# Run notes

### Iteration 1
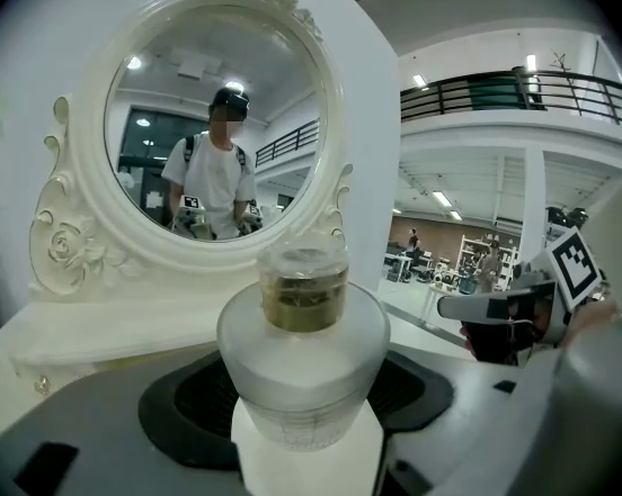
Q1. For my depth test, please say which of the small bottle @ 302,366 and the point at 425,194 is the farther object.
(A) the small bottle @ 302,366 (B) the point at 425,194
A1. (B)

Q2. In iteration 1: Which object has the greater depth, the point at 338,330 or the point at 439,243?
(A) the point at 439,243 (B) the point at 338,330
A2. (A)


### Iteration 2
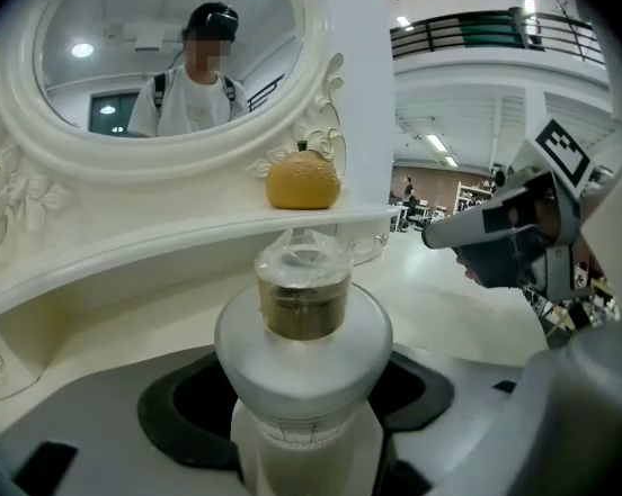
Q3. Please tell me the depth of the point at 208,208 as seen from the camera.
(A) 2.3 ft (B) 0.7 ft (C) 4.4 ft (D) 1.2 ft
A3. (B)

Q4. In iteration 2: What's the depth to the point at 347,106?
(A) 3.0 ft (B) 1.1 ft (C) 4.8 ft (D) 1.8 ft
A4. (B)

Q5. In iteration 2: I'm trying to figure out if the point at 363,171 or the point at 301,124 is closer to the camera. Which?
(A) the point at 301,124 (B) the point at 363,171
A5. (A)

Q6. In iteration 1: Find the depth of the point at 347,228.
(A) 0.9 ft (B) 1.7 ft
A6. (B)

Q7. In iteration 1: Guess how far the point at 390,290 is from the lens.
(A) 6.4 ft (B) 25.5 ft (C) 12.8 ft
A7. (C)

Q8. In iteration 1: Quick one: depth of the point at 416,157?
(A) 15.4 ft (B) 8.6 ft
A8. (B)

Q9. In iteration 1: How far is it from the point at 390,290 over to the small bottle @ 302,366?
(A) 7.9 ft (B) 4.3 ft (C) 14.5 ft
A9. (C)

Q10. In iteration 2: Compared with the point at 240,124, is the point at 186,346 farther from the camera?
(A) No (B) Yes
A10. (A)

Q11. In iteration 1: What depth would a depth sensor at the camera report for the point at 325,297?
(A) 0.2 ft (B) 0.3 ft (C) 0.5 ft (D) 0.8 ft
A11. (A)

